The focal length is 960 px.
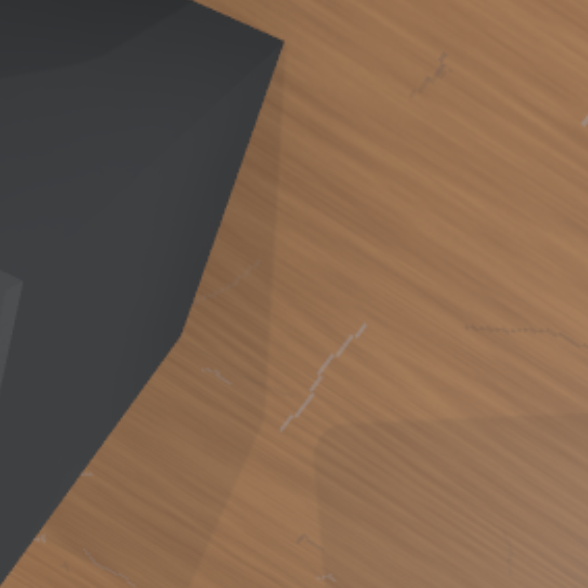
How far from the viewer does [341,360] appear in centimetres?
14.4

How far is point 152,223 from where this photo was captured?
9.7cm

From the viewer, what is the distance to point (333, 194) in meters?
0.13

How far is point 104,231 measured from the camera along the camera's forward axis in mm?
81

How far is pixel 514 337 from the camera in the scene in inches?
5.28

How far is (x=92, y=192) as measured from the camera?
0.258 feet

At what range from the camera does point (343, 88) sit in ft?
0.41

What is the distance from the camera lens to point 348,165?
129mm

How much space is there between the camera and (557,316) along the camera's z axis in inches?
5.16
